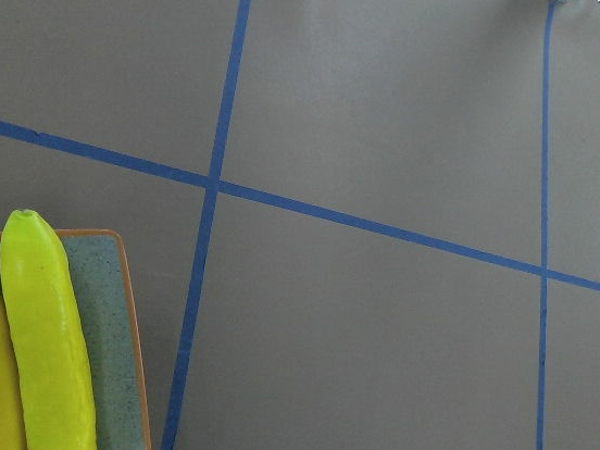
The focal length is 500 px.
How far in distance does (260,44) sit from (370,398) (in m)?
0.34

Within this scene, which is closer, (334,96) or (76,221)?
(76,221)

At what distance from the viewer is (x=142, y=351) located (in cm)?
37.4

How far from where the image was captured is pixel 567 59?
2.192 feet

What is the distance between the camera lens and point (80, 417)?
0.29 metres

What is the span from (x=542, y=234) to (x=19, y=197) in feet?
1.77

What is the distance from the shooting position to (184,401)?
1.254ft

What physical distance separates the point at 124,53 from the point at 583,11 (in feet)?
2.05

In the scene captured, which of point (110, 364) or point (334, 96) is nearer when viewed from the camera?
point (110, 364)

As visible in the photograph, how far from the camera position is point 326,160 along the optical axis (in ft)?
1.56

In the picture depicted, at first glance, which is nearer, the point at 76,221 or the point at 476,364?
the point at 76,221

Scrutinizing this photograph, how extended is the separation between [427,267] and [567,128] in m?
0.30

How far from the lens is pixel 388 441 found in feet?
1.50

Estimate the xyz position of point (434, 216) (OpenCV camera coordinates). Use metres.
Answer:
(0.139, -0.008, 0.523)

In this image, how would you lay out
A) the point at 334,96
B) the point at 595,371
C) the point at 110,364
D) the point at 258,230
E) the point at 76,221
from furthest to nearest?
the point at 595,371 > the point at 334,96 > the point at 258,230 > the point at 76,221 > the point at 110,364

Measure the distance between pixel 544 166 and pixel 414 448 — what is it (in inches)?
14.41

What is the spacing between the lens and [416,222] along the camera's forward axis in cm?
51.2

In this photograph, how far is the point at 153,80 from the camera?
412mm

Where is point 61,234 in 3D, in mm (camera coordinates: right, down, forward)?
(-146, 6, 307)

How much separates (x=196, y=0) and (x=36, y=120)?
0.565 feet

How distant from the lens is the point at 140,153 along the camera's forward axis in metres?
0.40

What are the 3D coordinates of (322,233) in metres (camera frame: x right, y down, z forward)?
(0.020, 0.008, 0.460)

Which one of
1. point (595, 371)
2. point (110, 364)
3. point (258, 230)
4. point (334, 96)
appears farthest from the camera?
point (595, 371)
